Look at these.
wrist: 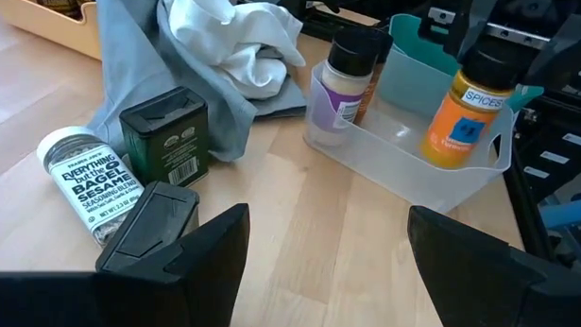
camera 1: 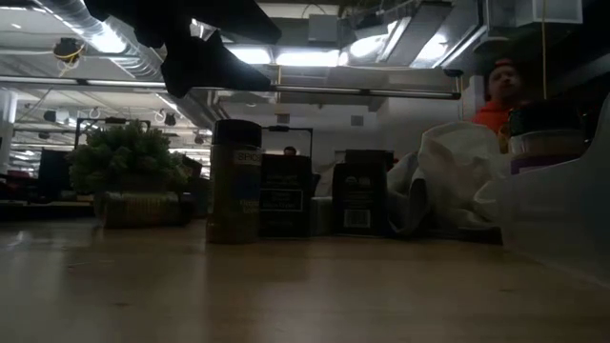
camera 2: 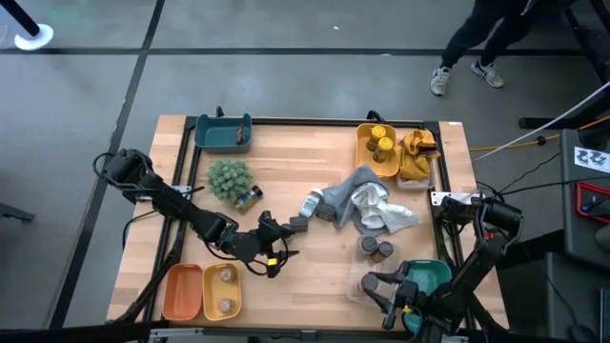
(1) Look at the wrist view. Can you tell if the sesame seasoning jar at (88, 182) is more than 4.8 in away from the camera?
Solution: Yep
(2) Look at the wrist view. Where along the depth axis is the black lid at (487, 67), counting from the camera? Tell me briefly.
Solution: The black lid at (487, 67) sits 9.4 in from the camera.
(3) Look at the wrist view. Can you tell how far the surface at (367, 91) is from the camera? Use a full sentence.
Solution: By my estimate, the surface at (367, 91) is 12.8 in from the camera.
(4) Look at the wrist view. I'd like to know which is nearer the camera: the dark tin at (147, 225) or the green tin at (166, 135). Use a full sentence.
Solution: The nearer to the camera, of the dark tin at (147, 225) and the green tin at (166, 135), is the dark tin.
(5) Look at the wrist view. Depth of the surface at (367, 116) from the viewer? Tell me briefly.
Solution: The depth of the surface at (367, 116) is 15.7 in.
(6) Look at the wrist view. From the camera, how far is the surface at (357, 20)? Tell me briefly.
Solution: The depth of the surface at (357, 20) is 24.3 in.
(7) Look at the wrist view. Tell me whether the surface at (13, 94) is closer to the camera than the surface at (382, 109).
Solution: Yep
